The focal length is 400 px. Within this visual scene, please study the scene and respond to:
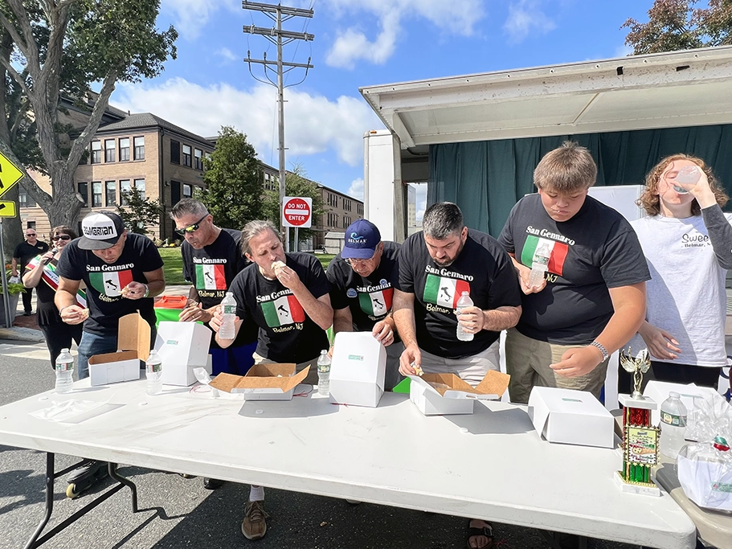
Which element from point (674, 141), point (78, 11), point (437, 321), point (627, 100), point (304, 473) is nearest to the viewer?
point (304, 473)

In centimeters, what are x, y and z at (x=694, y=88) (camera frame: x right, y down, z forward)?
(278, -157, 339)

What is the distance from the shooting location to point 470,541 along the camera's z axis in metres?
1.97

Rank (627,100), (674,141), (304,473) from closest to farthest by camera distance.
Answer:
(304,473) → (627,100) → (674,141)

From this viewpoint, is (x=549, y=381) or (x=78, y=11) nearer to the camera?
(x=549, y=381)

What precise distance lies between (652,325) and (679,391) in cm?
49

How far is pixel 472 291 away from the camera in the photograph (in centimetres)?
204

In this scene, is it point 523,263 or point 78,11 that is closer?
point 523,263

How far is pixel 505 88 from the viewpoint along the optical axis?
3.25 metres

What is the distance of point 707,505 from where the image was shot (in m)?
1.11

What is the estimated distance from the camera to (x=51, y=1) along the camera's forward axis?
10.7m

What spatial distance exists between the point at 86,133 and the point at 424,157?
37.9ft

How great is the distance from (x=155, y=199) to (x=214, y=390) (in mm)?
26632

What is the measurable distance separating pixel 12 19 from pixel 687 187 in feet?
52.4

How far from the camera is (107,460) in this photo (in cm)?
150

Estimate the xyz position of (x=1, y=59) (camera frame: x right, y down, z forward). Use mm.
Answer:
(-10315, -6094, 11455)

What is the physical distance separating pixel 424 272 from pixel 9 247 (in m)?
18.2

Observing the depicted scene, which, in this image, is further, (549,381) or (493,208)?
(493,208)

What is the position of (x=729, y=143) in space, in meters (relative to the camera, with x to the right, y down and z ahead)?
(4.23, -1.52, 4.65)

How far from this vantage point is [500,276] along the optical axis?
2.01 meters

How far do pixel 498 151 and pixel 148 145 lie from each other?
26.3m

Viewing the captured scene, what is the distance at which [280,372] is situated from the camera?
2.09 metres

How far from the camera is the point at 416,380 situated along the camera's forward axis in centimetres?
166
